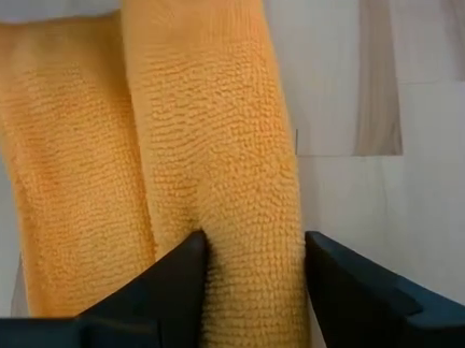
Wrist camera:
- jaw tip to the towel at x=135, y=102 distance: 3 inches.
